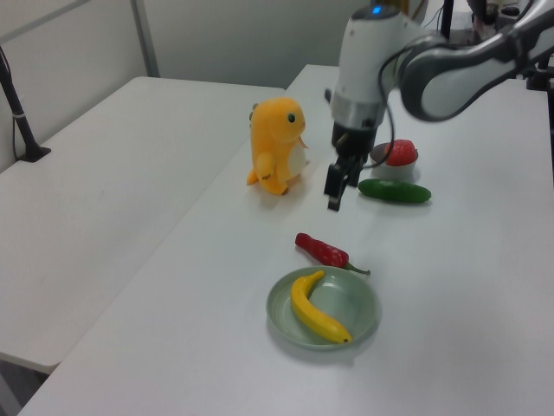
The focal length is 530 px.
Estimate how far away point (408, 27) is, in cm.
78.2
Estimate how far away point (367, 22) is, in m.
0.760
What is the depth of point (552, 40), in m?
0.716
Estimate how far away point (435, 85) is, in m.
0.721
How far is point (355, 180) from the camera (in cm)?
101.2
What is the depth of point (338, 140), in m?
0.892
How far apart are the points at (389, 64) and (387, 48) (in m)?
0.028
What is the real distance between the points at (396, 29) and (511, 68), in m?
0.169
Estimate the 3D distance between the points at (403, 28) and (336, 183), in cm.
26.5
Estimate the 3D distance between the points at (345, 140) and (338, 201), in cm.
11.7
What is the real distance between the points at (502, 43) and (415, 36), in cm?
13.1
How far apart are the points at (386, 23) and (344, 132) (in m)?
0.187
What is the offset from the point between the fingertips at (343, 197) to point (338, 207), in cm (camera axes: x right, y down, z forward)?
-1.5, 2.0, -4.6
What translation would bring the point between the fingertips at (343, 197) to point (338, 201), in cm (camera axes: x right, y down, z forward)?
-1.6, 0.9, -5.3
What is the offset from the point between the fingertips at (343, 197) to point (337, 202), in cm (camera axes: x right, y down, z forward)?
-1.7, 1.0, -5.3
